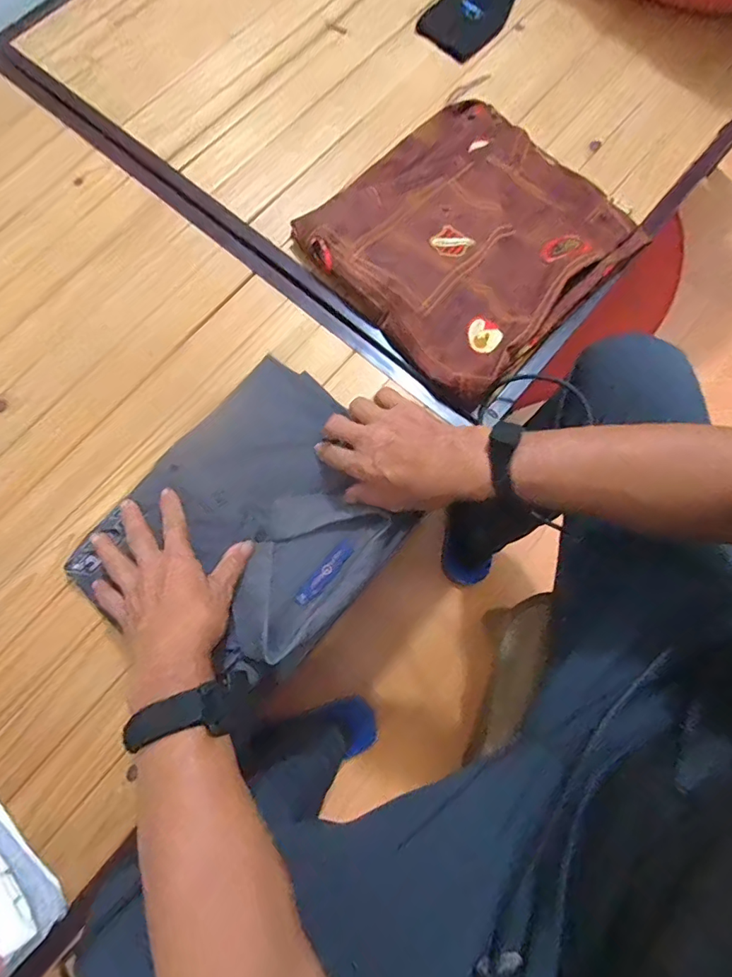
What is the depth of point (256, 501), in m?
0.463
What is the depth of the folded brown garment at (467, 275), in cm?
55.3
